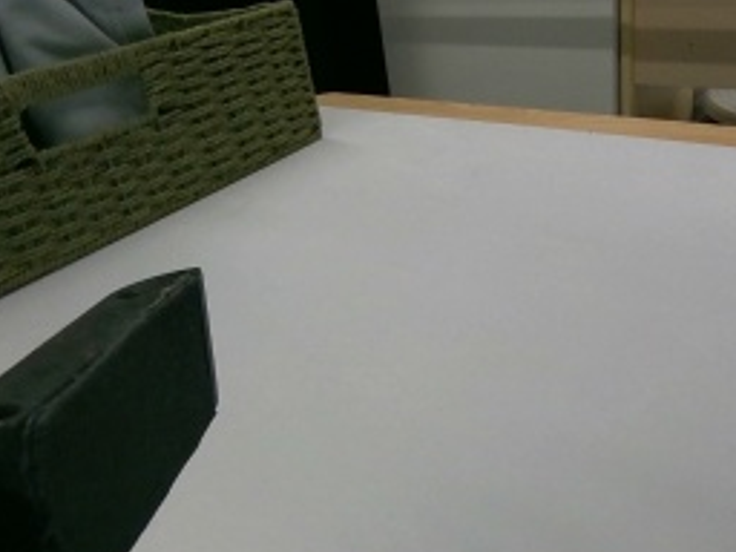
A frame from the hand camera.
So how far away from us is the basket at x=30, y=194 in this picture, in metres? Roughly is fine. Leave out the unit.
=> 0.41
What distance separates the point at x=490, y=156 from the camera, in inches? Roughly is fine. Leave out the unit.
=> 18
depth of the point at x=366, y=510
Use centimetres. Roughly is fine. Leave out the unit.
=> 22
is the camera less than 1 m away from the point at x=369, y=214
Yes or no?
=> Yes.
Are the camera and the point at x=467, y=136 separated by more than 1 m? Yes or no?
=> No.
